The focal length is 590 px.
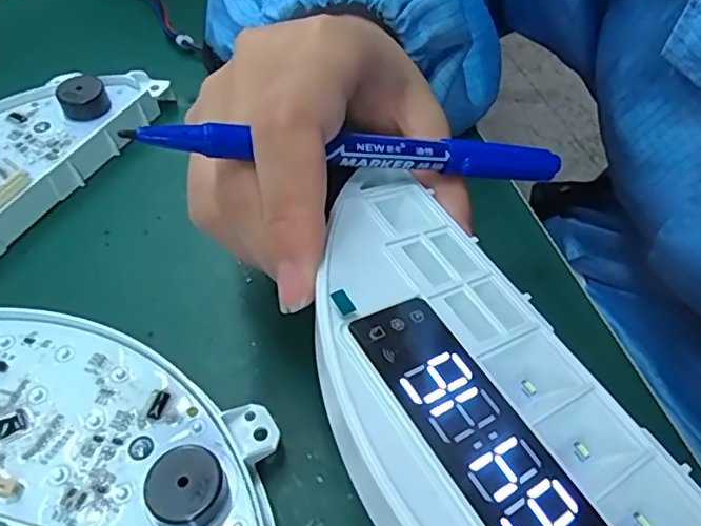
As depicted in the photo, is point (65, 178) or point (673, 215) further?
point (65, 178)

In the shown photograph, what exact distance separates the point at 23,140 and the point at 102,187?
4.0 cm

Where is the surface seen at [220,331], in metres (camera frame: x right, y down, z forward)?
(-0.049, 0.026, 0.230)

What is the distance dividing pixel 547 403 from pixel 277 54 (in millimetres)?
119

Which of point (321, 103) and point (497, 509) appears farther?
point (321, 103)

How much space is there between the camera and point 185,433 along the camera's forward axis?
191 mm

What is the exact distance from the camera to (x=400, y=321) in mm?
140

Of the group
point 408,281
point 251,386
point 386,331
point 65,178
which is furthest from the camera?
point 65,178

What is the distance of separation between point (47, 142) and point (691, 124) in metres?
0.281

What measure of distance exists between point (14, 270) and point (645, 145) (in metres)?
0.272

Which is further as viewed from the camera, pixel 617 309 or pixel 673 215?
pixel 617 309

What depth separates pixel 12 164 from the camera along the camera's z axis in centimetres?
26.7

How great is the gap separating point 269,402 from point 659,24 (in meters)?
0.213

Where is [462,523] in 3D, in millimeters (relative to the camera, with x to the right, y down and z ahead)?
(21, 49, 113)

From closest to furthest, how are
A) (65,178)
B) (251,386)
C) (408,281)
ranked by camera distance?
(408,281), (251,386), (65,178)

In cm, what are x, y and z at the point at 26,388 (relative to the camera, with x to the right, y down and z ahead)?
(-10.3, 4.0, 19.8)

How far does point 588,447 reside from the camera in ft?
0.465

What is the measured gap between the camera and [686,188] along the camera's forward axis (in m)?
0.235

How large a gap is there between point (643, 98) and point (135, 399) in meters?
0.236

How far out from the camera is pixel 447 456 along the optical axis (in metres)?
0.120

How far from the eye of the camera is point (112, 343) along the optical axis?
208 mm

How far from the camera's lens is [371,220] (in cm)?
16.9

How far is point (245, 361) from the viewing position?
22.2 centimetres
